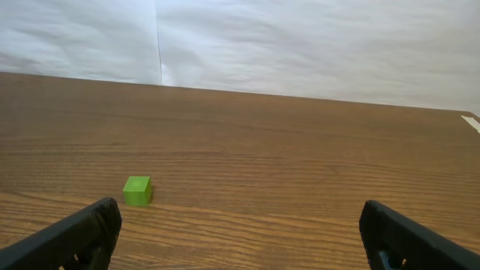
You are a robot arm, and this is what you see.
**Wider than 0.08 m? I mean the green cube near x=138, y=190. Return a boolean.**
false

